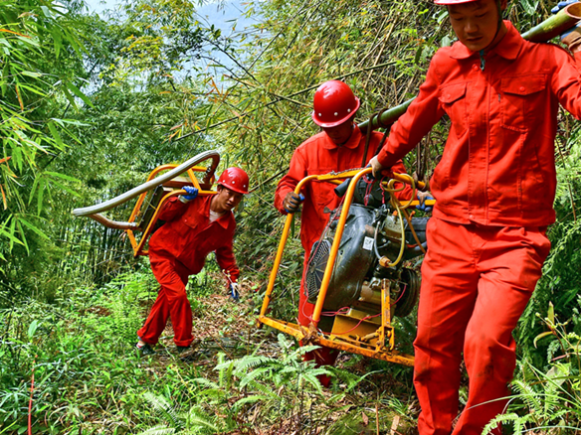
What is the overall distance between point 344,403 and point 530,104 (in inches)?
76.0

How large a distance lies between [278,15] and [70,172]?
13.4 ft

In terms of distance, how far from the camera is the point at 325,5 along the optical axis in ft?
19.7

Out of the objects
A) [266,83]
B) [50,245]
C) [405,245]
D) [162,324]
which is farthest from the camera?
[50,245]

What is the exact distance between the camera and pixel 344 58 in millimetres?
5566

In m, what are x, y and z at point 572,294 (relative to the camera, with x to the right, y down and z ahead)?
(1.44, 0.39, 3.04)

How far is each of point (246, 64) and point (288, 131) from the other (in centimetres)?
189

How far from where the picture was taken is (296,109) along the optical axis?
6.05 metres

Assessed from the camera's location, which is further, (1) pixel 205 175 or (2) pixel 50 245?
(2) pixel 50 245

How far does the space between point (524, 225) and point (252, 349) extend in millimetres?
2936

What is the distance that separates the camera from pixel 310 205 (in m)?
4.23

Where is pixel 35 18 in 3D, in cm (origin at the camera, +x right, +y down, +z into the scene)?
(-183, -143, 423)

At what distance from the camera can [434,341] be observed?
259cm

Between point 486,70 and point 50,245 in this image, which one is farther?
point 50,245

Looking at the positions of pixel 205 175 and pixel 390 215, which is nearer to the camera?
pixel 390 215

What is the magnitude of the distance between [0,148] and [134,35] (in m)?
5.70

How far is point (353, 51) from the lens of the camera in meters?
5.39

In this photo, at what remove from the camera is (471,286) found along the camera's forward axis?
8.23ft

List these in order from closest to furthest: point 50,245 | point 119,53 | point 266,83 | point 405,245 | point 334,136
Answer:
point 405,245
point 334,136
point 266,83
point 50,245
point 119,53

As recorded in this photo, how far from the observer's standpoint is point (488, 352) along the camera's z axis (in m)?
2.29

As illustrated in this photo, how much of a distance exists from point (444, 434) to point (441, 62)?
1654mm

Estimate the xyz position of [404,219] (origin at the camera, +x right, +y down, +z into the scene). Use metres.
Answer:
(0.64, 0.01, 3.30)

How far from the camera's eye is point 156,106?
9.49m
